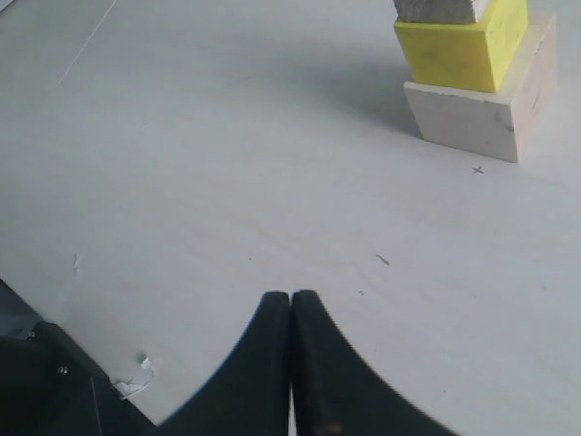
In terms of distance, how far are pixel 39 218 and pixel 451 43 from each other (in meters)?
0.57

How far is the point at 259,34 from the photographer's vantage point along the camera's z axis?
0.59m

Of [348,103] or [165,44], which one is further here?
[165,44]

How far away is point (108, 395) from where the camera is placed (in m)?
0.46

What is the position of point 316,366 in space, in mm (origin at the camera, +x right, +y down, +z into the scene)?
(4, 26, 83)

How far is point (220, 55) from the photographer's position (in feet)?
2.01

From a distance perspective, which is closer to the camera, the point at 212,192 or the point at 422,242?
the point at 422,242

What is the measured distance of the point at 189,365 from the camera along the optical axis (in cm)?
44.5

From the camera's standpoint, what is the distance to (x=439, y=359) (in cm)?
35.0

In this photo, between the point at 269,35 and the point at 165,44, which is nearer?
the point at 269,35

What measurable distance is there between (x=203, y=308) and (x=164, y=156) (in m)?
0.21

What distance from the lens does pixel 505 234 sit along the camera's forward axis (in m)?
0.36

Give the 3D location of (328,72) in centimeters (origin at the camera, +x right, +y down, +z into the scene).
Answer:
(4.2, -15.9, 51.1)

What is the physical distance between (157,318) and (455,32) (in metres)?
0.37

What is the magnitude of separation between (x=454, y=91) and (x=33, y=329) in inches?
18.92

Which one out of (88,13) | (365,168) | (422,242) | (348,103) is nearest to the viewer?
(422,242)

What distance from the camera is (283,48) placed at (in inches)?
22.07

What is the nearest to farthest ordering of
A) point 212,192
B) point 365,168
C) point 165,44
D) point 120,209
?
point 365,168 < point 212,192 < point 120,209 < point 165,44

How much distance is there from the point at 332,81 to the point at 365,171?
12.3cm

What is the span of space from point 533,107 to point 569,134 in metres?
0.04

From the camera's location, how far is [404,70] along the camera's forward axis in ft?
1.52

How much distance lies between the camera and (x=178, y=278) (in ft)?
1.61

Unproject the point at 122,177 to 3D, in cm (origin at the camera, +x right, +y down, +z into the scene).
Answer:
(-21.5, -5.2, 60.1)
